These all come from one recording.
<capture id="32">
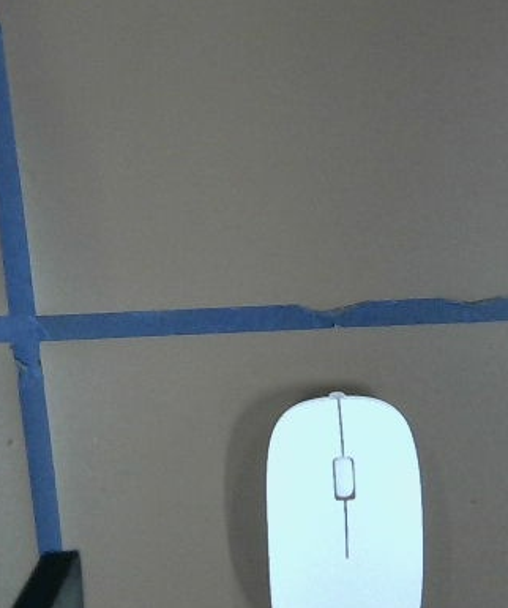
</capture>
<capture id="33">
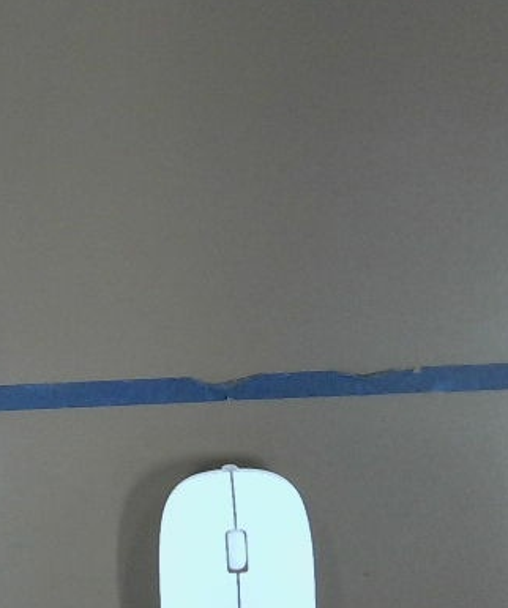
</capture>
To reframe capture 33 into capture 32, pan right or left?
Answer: Left
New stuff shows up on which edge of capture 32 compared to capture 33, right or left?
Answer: Left
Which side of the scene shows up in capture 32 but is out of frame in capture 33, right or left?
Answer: Left
